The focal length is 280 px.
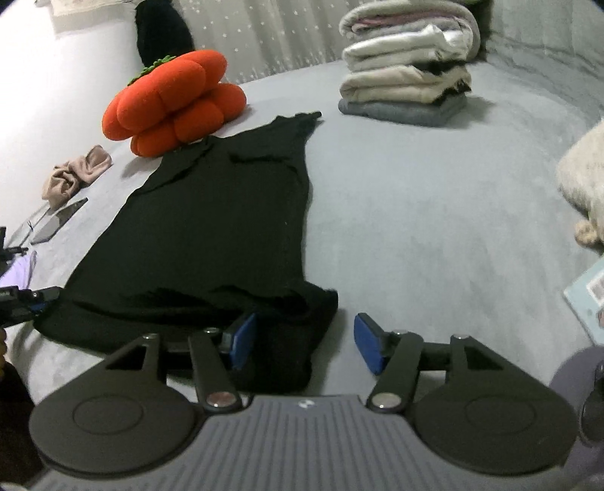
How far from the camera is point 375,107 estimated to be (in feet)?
1.284

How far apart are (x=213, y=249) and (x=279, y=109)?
49.3 cm

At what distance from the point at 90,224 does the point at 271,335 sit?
0.511 meters

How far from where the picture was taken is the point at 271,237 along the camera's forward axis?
0.235 m

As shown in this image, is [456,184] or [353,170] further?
[353,170]

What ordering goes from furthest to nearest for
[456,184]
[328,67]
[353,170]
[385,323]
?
[328,67] → [353,170] → [456,184] → [385,323]

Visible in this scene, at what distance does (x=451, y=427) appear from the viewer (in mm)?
42

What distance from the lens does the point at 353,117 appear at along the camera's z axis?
0.431 m

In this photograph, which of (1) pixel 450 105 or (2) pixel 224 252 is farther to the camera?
(1) pixel 450 105

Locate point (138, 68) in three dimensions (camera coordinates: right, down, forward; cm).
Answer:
(-156.5, -171.4, 188.9)

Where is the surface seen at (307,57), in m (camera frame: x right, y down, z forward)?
(0.025, -1.625, 1.959)

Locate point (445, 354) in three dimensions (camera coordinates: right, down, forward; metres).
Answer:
(0.046, 0.034, 0.079)

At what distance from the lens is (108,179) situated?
670mm

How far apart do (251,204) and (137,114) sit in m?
0.447

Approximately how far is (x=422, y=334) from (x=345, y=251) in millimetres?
86

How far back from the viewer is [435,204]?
216mm

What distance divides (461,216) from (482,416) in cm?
18.7

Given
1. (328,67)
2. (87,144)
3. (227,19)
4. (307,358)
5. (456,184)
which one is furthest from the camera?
(227,19)

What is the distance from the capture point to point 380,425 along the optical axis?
1.78 inches

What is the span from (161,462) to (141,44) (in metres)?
2.988

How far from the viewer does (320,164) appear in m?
0.323

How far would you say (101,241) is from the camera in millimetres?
342
